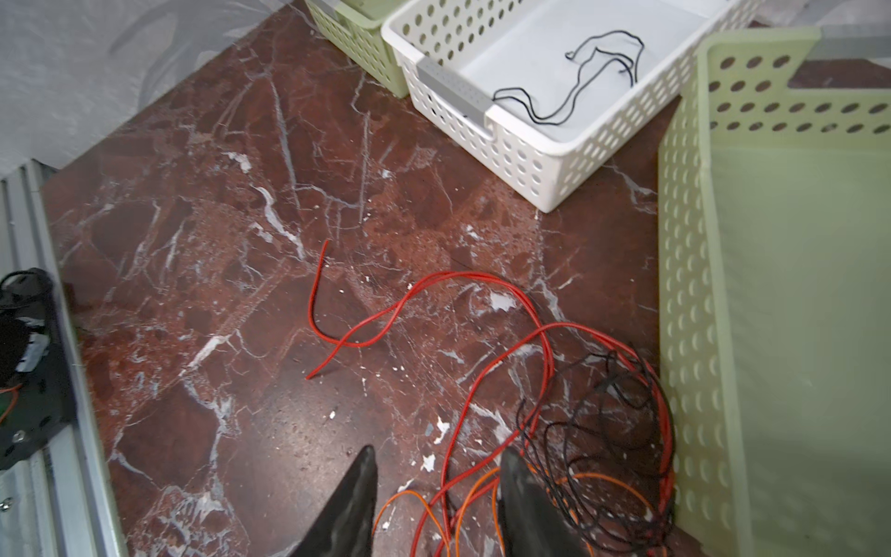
side offset the white basket seen at column 531, row 163 (centimetres):
right: 7.5
depth to the white basket seen at column 531, row 163 (centimetres):
23.3
